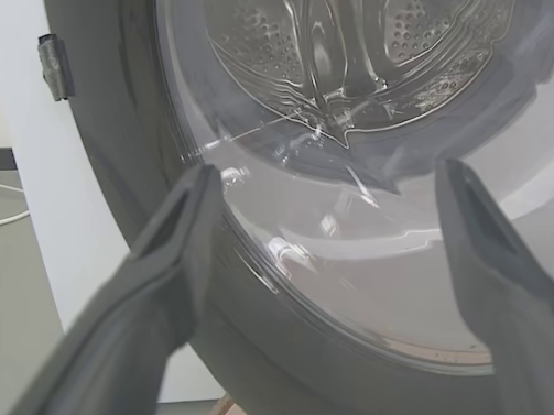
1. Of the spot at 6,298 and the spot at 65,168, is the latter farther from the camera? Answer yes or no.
no
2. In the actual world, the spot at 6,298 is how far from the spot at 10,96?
0.519 meters
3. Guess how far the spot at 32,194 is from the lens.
0.505 meters
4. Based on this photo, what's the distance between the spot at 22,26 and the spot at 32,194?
0.155 meters
